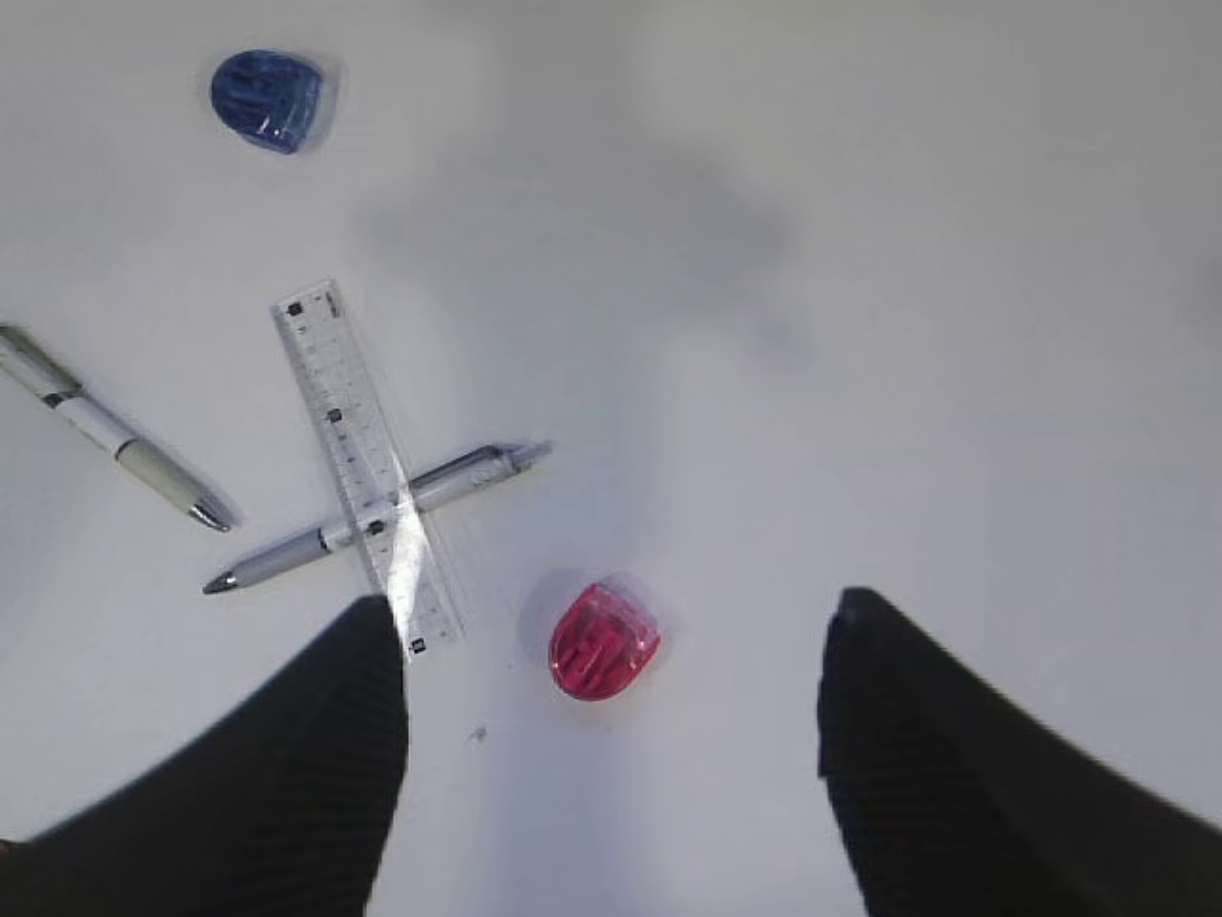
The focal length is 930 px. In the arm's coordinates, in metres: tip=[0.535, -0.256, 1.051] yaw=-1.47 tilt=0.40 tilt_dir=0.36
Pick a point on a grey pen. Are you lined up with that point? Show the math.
Grey pen: at (371, 520)
Going straight down, the gripper lands at: (663, 461)
Gap right in the picture ~ -0.119 m
Gap up in the picture ~ -0.024 m
Picture right, in the arm's axes = (cos(yaw), sin(yaw)) = (cos(-1.47), sin(-1.47)) = (0.101, -0.995)
Picture up, in the arm's axes = (-sin(yaw), cos(yaw)) = (0.995, 0.101)
Move = gap right * picture right + gap up * picture up = -0.119 * (0.101, -0.995) + (-0.024) * (0.995, 0.101) = (-0.036, 0.116) m
New position = tip + move = (0.535, -0.256) + (-0.036, 0.116) = (0.499, -0.140) m
Length of the move = sqrt((-0.036)**2 + 0.116**2) = 0.121 m
Lined up (within 0.02 m)? 0.121 >= 0.02, so no
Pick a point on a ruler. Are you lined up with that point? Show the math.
Ruler: at (363, 461)
Going straight down, the gripper lands at: (663, 461)
Gap right in the picture ~ -0.124 m
Gap up in the picture ~ -0.001 m
Picture right, in the arm's axes = (cos(yaw), sin(yaw)) = (cos(-1.47), sin(-1.47)) = (0.101, -0.995)
Picture up, in the arm's axes = (-sin(yaw), cos(yaw)) = (0.995, 0.101)
Move = gap right * picture right + gap up * picture up = -0.124 * (0.101, -0.995) + (-0.001) * (0.995, 0.101) = (-0.014, 0.123) m
New position = tip + move = (0.535, -0.256) + (-0.014, 0.123) = (0.521, -0.133) m
Length of the move = sqrt((-0.014)**2 + 0.123**2) = 0.124 m
Lined up (within 0.02 m)? 0.124 >= 0.02, so no
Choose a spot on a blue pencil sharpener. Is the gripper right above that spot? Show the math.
Blue pencil sharpener: at (270, 100)
Going straight down, the gripper lands at: (663, 461)
Gap right in the picture ~ -0.162 m
Gap up in the picture ~ 0.148 m
Picture right, in the arm's axes = (cos(yaw), sin(yaw)) = (cos(-1.47), sin(-1.47)) = (0.101, -0.995)
Picture up, in the arm's axes = (-sin(yaw), cos(yaw)) = (0.995, 0.101)
Move = gap right * picture right + gap up * picture up = -0.162 * (0.101, -0.995) + 0.148 * (0.995, 0.101) = (0.131, 0.176) m
New position = tip + move = (0.535, -0.256) + (0.131, 0.176) = (0.666, -0.080) m
Length of the move = sqrt(0.131**2 + 0.176**2) = 0.219 m
Lined up (within 0.02 m)? 0.219 >= 0.02, so no
